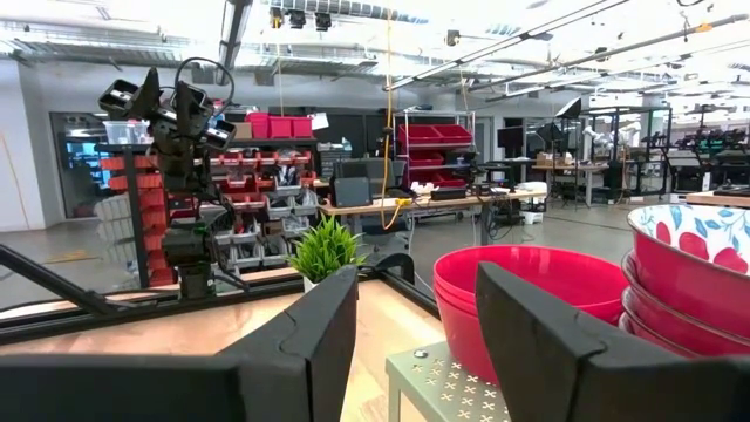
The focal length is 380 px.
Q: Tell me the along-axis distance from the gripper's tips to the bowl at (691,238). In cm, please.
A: 7.9 cm
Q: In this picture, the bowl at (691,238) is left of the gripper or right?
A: right
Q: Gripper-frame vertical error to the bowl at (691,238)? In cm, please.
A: down 2.4 cm
